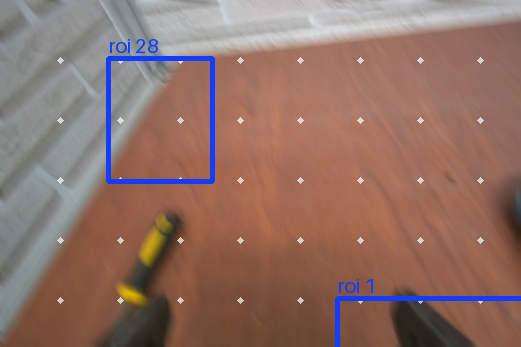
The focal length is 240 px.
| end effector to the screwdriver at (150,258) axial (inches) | 2.4 |
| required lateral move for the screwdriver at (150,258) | left |
